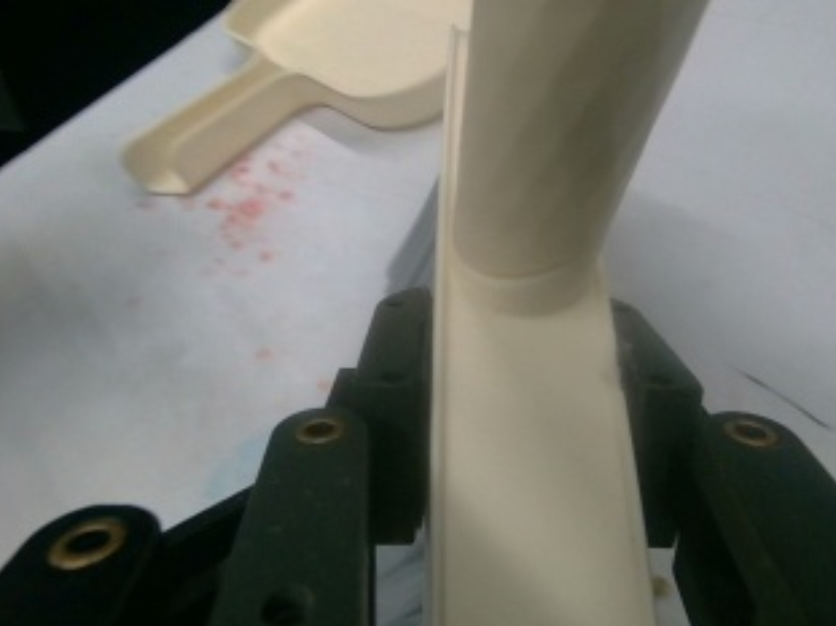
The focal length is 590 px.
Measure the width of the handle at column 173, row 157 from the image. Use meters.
It measures about 0.028 meters.

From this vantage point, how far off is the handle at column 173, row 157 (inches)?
About 9.8 inches.

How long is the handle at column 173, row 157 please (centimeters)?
About 8.2 centimeters, I think.

